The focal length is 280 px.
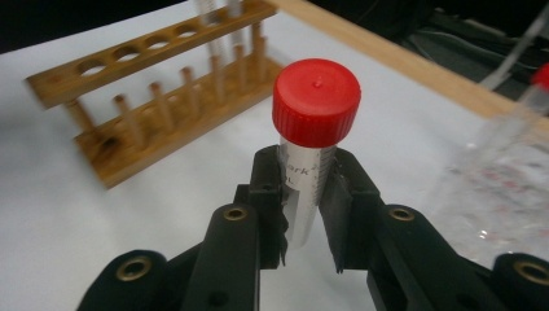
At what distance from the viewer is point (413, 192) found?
0.26 meters

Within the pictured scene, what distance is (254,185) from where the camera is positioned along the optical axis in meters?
0.08

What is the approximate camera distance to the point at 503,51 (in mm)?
1595

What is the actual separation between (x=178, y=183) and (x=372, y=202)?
221 millimetres

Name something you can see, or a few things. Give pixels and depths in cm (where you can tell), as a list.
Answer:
- clear rack [512,170]
- wooden rack [168,109]
- red cap [313,109]: 5.1 cm

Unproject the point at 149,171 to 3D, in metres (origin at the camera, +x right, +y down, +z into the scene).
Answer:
(-0.119, 0.016, 0.268)

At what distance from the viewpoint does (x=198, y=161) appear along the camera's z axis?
0.28 metres

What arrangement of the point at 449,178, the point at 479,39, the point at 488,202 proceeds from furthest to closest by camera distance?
the point at 479,39, the point at 449,178, the point at 488,202

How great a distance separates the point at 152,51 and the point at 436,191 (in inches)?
11.35

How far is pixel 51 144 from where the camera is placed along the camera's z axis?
0.28 meters

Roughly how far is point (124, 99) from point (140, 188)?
82 mm

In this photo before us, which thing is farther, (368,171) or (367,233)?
(368,171)

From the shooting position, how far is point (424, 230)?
0.06 metres

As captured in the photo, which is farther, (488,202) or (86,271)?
(488,202)

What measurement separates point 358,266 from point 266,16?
289 millimetres

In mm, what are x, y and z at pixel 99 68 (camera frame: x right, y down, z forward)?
(-164, -82, 262)

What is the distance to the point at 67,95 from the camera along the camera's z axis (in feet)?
0.69

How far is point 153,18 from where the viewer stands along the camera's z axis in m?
0.46
